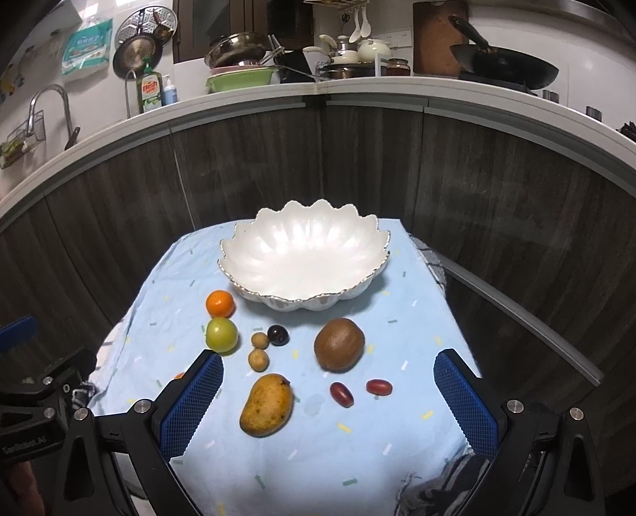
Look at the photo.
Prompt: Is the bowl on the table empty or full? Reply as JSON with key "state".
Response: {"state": "empty"}

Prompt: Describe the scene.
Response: A small table with a light blue cloth stands in a kitchen, holding a white bowl and an assortment of fruit. Black gripper jaws with blue textured pads reach in from both sides. Behind the table are dark wood-grain cabinets and a pale counter crowded with cookware.

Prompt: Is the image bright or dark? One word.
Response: Bright

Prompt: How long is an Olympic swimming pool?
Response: 50 metres

Prompt: Measure how much further back the dark plum at (x=278, y=334) is relative to the yellow mango at (x=267, y=405). I need it in inches. Number only.
Response: 3.7

Prompt: Figure out whether the white scalloped bowl at (x=304, y=256) or the kiwi at (x=339, y=344) is nearer the camera.
Response: kiwi

